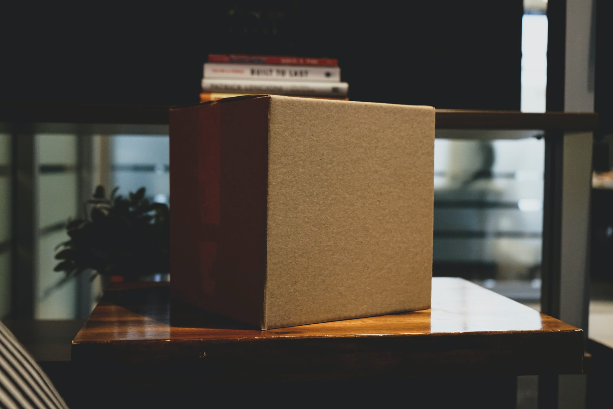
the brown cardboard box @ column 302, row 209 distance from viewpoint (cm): 81.1
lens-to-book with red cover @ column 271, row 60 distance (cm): 112.2
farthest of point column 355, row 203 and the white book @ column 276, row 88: white book @ column 276, row 88
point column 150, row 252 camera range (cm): 135.4
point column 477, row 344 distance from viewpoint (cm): 81.9
